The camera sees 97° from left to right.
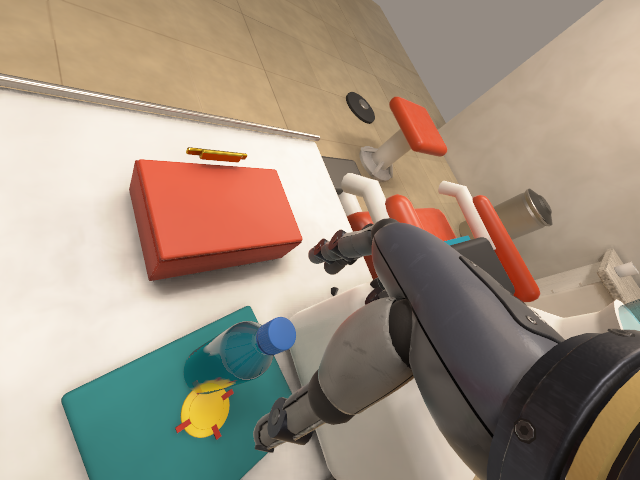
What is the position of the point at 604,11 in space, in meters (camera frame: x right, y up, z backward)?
(2.510, 2.016, -2.506)

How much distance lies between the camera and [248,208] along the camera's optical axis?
0.417 metres

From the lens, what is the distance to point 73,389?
28.4 cm

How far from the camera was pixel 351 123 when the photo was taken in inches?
100.30

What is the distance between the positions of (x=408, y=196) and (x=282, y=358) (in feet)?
7.924

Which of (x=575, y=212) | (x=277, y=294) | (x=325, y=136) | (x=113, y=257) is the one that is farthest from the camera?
(x=575, y=212)

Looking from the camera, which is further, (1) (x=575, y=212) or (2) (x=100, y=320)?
(1) (x=575, y=212)

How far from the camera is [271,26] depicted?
242.5cm

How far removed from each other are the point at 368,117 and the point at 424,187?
896 millimetres

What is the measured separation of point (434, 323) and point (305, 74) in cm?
275.5

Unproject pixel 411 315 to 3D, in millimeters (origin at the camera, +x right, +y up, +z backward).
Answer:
(30, -24, -92)

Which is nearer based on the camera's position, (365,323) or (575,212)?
(365,323)

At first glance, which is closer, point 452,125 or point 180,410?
point 180,410

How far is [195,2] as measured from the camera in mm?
1946

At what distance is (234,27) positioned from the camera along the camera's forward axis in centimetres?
209.5

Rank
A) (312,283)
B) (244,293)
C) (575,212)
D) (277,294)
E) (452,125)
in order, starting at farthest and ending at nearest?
(452,125) → (575,212) → (312,283) → (277,294) → (244,293)

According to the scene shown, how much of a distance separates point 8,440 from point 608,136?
3.862 metres

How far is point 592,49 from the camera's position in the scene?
8.478 feet

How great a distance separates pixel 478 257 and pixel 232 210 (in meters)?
0.309

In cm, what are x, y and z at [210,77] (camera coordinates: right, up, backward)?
(-66.5, 98.7, -172.6)

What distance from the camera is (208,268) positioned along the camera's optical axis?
0.408m

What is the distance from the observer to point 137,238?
1.257 ft

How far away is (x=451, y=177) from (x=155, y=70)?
10.472 feet
